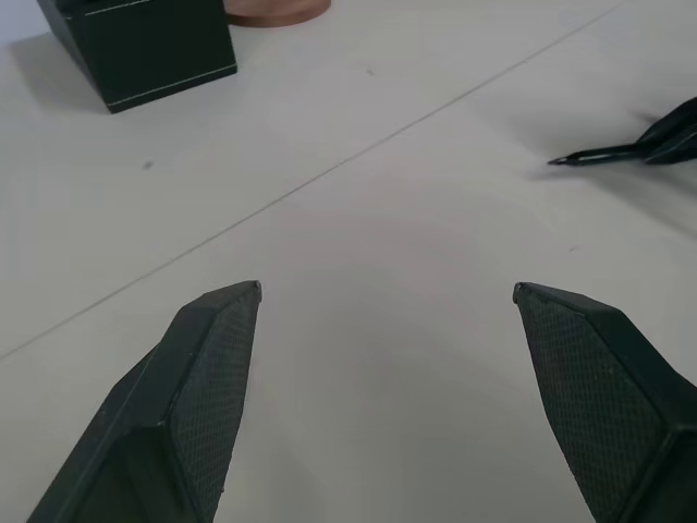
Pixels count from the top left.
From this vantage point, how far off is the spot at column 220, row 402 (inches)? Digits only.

3

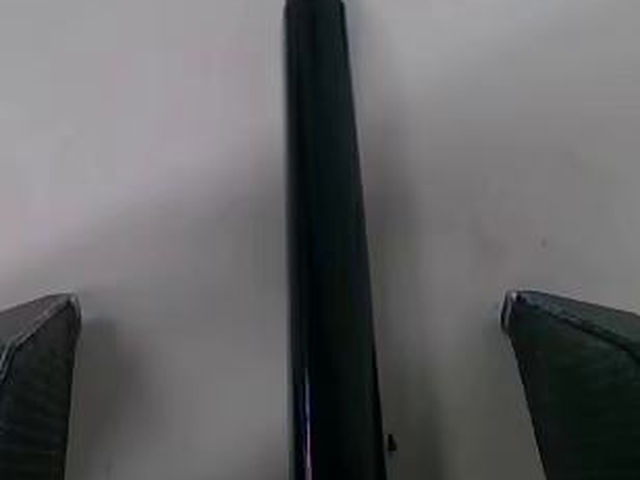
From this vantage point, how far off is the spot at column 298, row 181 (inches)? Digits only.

4

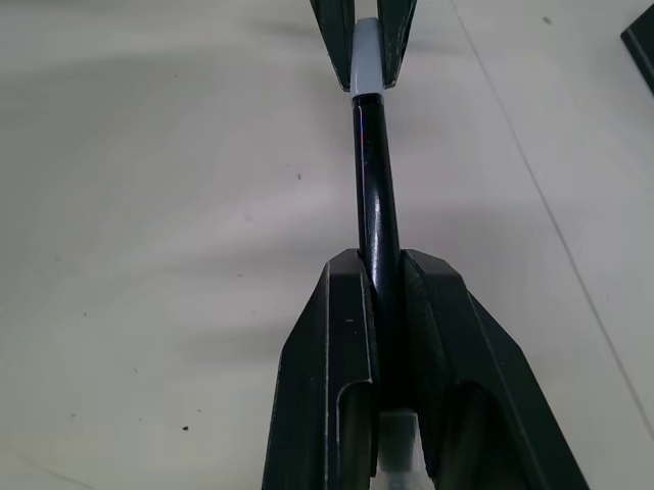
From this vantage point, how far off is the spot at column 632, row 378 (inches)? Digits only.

7

